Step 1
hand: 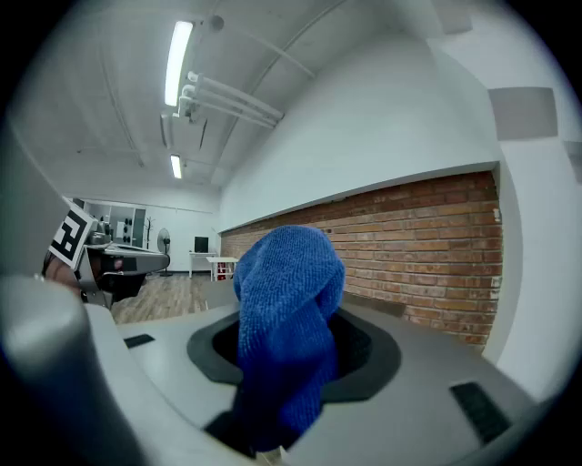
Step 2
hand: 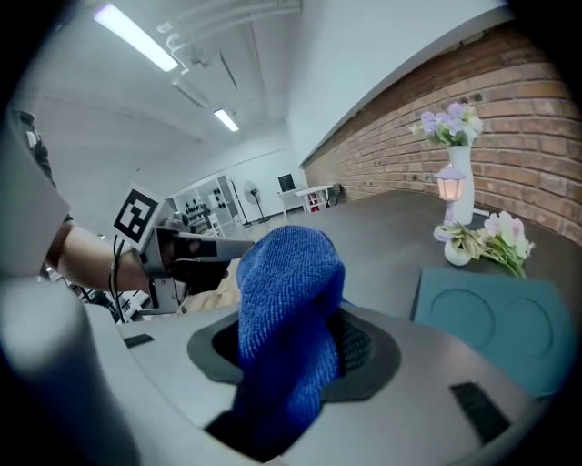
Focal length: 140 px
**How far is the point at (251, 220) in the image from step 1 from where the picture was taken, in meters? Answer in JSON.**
{"result_m": 1.93}

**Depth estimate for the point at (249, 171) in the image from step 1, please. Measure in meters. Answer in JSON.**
{"result_m": 2.23}

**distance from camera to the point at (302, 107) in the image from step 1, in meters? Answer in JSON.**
{"result_m": 1.21}

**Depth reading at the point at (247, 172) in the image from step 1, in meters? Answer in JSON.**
{"result_m": 2.30}

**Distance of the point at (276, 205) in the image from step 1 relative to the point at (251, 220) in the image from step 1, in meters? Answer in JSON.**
{"result_m": 0.69}

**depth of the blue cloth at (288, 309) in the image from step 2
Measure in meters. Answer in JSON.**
{"result_m": 0.06}

